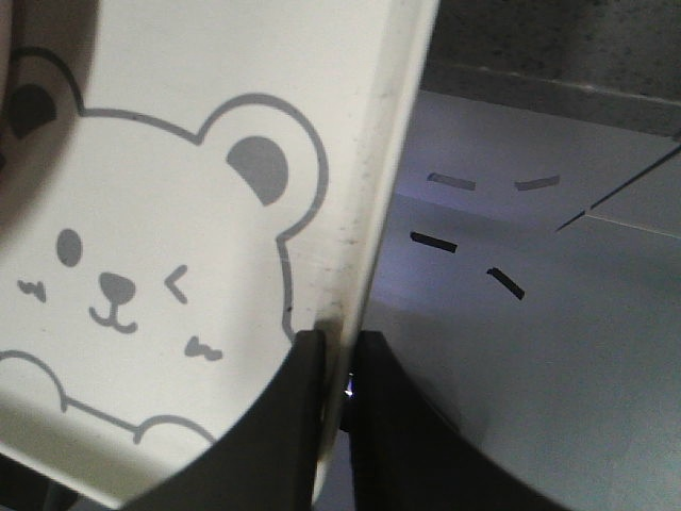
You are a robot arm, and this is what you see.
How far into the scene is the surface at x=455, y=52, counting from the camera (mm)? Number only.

250

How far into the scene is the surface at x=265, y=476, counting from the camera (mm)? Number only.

65

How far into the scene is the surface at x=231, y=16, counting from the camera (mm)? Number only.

121

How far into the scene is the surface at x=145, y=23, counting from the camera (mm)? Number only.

129

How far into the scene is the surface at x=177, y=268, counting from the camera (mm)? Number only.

133

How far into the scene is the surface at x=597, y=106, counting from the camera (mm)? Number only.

257

